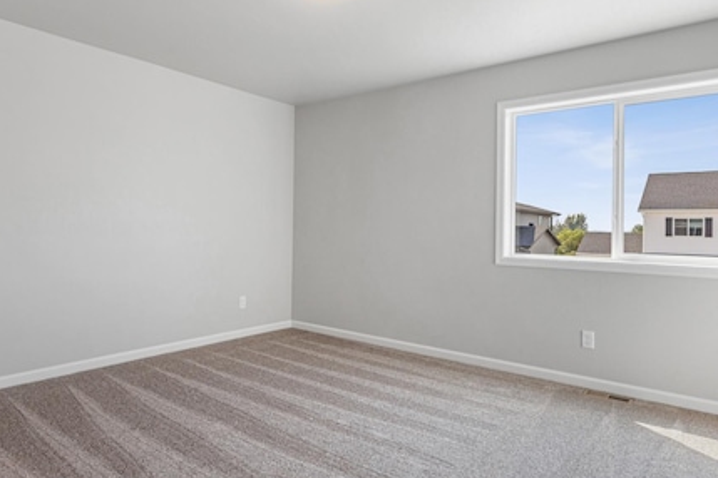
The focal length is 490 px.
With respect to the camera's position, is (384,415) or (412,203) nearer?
(384,415)

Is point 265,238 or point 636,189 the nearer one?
point 636,189

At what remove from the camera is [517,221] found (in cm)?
435

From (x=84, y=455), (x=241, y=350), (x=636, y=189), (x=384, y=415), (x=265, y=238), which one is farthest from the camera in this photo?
(x=265, y=238)

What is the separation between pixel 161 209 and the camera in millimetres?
4297

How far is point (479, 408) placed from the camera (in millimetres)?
3327

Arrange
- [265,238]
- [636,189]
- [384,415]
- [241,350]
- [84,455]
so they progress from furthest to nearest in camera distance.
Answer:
[265,238]
[241,350]
[636,189]
[384,415]
[84,455]

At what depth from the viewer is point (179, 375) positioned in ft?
12.2

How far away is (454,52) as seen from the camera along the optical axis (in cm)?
394

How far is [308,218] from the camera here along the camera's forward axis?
551 cm

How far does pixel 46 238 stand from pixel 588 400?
4.11 meters

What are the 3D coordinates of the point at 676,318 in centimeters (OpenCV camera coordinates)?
(213, 54, 351)

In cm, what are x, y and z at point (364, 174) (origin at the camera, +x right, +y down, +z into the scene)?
(3, -67, 506)

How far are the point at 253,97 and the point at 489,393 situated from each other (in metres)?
3.68

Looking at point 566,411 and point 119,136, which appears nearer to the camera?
point 566,411

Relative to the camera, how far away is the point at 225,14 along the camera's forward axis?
10.4 feet

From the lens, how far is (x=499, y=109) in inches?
166

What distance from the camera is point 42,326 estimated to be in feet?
11.4

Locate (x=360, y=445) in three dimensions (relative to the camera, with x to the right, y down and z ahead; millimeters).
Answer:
(-1, 1125, 2681)

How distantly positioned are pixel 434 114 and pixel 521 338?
2.12 meters

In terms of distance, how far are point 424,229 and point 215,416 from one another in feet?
8.44

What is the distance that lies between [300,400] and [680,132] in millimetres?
3205

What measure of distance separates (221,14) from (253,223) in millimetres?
2433
